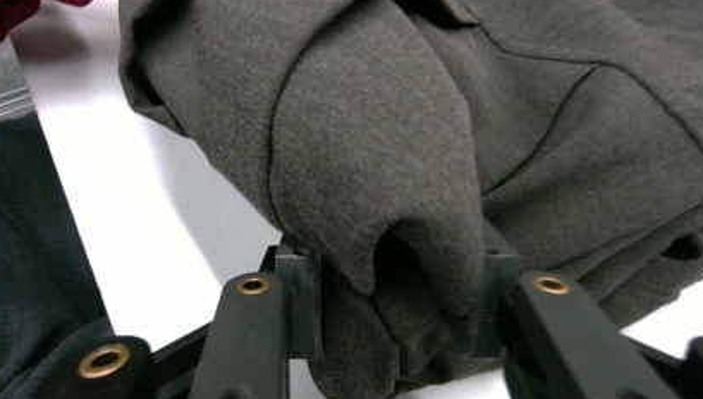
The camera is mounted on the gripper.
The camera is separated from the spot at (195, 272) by 5.6 inches.
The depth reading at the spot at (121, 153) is 6.5 inches.
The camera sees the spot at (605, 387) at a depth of 2.0 inches.
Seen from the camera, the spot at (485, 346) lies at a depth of 3.1 inches.
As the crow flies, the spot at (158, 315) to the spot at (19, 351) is 5.8 inches.
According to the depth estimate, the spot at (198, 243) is 5.8 inches from the camera.
